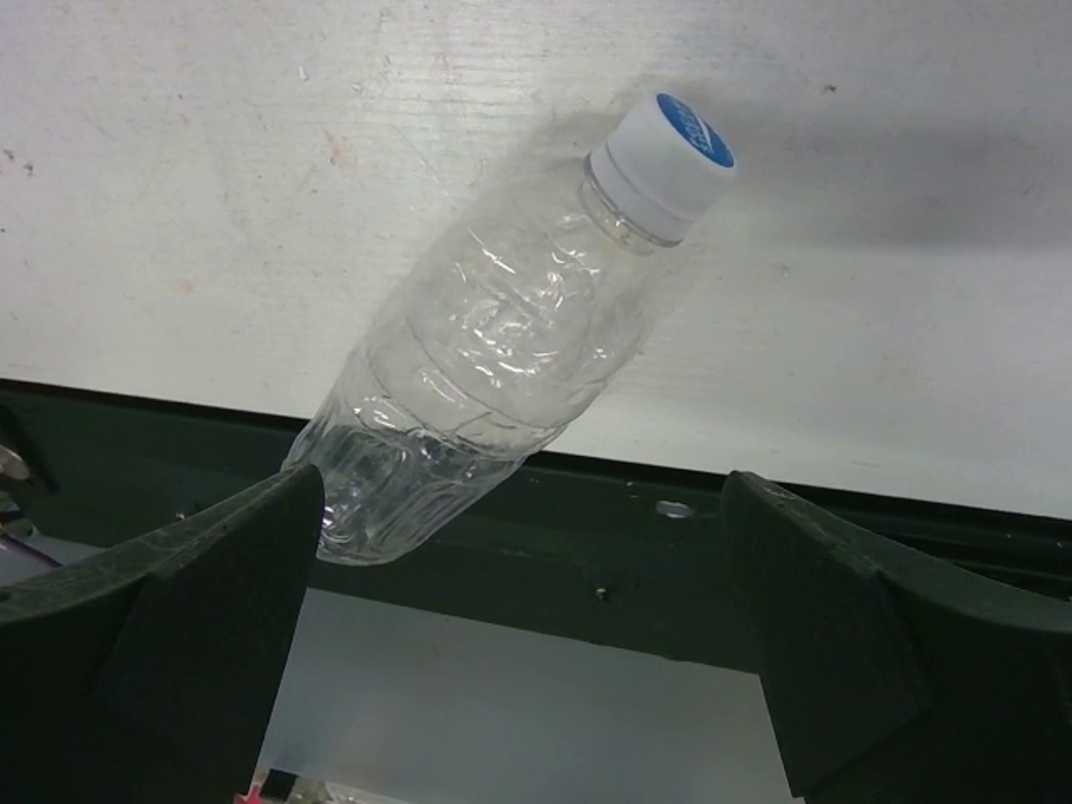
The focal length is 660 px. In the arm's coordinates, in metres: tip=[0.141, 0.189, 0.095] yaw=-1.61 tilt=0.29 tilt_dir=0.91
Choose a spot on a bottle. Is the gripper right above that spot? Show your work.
Bottle: pixel (508, 327)
Where the gripper would land: (559, 366)
Gap right in the image ≈ -0.015 m
Gap up in the image ≈ 0.009 m
Image right, in the arm's axes = (cos(yaw), sin(yaw)) = (cos(-1.61), sin(-1.61)) = (-0.039, -0.999)
Image up, in the arm's axes = (-sin(yaw), cos(yaw)) = (0.999, -0.039)
Move = gap right · image right + gap up · image up = -0.015 · (-0.039, -0.999) + 0.009 · (0.999, -0.039) = (0.010, 0.015) m
New position = tip + move = (0.141, 0.189) + (0.010, 0.015) = (0.151, 0.204) m
Distance to move = √(0.010² + 0.015²) = 0.018 m
Lined up (within 0.02 m)? 0.018 < 0.02, so yes
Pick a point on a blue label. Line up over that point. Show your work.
Blue label: pixel (682, 118)
Where the gripper would land: (559, 366)
Gap right in the image ≈ 0.023 m
Gap up in the image ≈ 0.063 m
Image right, in the arm's axes = (cos(yaw), sin(yaw)) = (cos(-1.61), sin(-1.61)) = (-0.039, -0.999)
Image up, in the arm's axes = (-sin(yaw), cos(yaw)) = (0.999, -0.039)
Move = gap right · image right + gap up · image up = 0.023 · (-0.039, -0.999) + 0.063 · (0.999, -0.039) = (0.062, -0.025) m
New position = tip + move = (0.141, 0.189) + (0.062, -0.025) = (0.203, 0.164) m
Distance to move = √(0.062² + (-0.025)²) = 0.067 m
Lined up already (within 0.02 m)? 0.067 ≥ 0.02, so no
